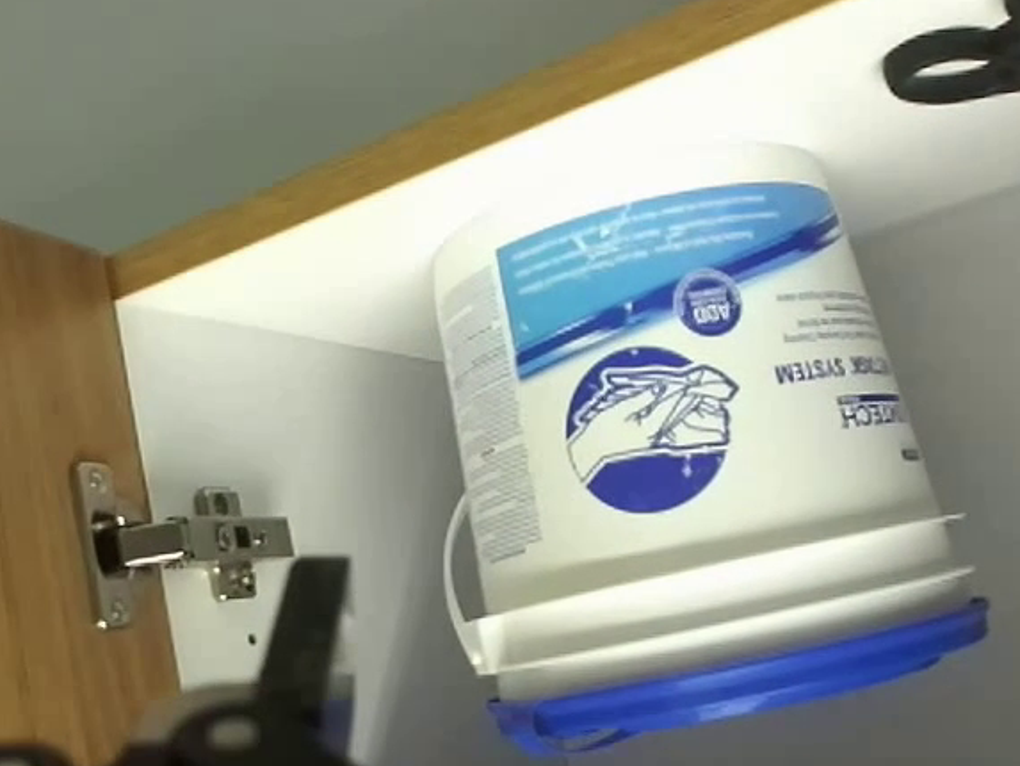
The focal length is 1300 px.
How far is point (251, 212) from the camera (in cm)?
46.5
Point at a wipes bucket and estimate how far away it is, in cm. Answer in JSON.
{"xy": [700, 512], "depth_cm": 42.9}
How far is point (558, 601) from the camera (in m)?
0.446
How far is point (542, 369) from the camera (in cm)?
45.9
